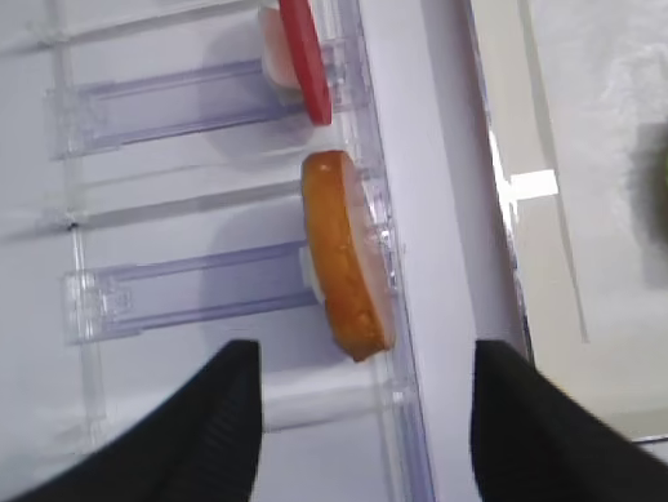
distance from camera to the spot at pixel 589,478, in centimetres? Roughly 7.1 centimetres from the viewpoint.
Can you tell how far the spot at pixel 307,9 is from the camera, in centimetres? Roughly 29.8 centimetres.
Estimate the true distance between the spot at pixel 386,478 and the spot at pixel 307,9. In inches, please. That's roughly 9.3 inches.
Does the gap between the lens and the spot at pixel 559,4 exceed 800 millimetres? No.
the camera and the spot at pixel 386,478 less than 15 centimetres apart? No.
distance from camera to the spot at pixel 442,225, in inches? The camera is 13.1 inches from the spot at pixel 442,225.
